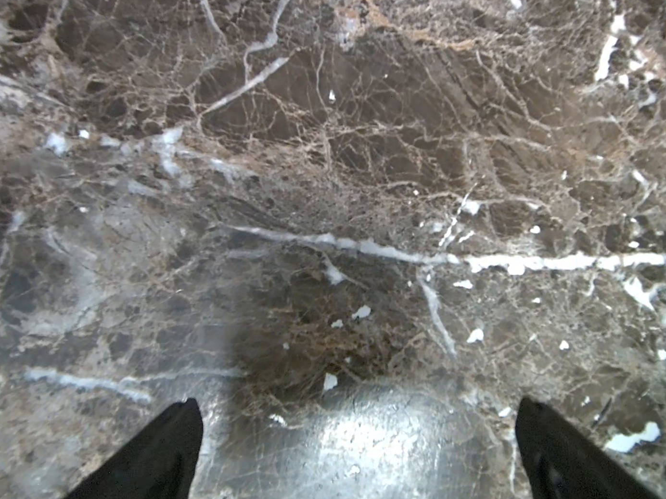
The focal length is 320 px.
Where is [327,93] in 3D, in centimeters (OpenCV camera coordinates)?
(-0.2, -6.8, 14.8)

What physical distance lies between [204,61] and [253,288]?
0.316 feet

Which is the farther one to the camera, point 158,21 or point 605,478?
point 158,21

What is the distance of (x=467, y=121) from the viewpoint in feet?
0.493

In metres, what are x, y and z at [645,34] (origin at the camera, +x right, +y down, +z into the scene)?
(0.170, -0.109, 0.156)

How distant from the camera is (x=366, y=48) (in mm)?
149

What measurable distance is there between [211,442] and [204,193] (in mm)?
96

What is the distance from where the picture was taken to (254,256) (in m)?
0.144

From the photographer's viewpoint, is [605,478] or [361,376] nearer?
[605,478]

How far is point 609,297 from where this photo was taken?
150 millimetres

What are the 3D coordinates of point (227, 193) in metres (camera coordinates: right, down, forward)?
(-0.045, -0.023, 0.144)

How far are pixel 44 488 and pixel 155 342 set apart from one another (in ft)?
0.204

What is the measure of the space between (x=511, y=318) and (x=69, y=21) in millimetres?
230

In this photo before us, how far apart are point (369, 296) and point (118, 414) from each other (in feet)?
0.359

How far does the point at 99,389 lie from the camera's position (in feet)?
0.458

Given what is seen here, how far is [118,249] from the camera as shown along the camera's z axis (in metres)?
0.142

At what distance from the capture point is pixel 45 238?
0.462 ft

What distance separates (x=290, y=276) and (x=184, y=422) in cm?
6.4

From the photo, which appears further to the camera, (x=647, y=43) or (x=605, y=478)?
(x=647, y=43)

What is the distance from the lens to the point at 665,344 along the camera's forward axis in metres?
0.150

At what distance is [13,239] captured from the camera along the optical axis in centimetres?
14.0
